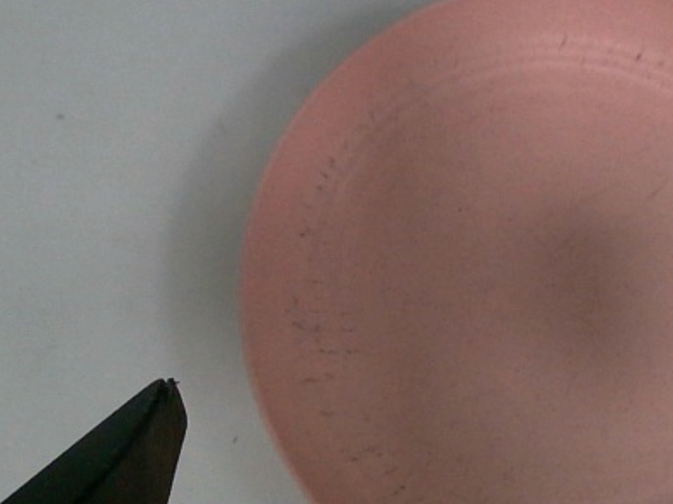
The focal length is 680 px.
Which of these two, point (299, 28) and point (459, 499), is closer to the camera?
point (459, 499)

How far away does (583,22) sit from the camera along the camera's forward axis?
25.6 cm

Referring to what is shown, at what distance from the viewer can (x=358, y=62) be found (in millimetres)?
247

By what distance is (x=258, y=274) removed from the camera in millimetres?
236

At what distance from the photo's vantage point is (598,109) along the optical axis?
0.853ft

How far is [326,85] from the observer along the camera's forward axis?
0.801 ft

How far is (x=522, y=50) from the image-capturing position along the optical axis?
263 mm

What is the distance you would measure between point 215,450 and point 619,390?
0.474 ft

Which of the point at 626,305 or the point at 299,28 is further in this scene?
the point at 299,28

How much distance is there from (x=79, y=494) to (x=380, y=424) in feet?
0.559

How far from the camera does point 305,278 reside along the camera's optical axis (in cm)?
24.8

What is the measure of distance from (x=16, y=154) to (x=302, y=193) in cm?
12.9

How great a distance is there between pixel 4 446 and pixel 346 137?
170 mm

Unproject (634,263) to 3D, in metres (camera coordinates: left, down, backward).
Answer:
(-0.110, 0.004, -0.243)

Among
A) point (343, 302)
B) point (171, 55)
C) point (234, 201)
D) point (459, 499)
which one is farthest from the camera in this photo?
point (171, 55)

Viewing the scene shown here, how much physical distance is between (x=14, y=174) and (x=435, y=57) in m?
0.178

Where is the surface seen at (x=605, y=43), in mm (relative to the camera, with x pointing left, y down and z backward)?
(-106, -82, -258)

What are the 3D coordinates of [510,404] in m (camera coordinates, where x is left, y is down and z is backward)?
(-0.061, 0.053, -0.235)

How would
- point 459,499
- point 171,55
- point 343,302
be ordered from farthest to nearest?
point 171,55 > point 343,302 > point 459,499

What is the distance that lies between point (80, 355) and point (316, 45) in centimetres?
15.6

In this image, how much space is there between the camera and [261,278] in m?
0.237

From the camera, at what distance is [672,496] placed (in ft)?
0.728

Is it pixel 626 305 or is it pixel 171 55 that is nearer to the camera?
pixel 626 305
